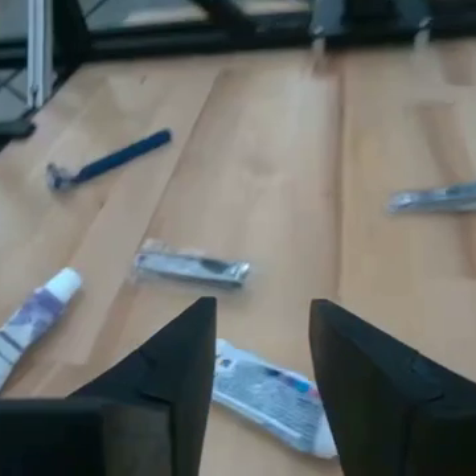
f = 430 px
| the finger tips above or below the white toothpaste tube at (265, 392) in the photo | above |
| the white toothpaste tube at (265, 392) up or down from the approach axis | down |
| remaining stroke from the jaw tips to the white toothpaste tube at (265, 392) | 66 mm |
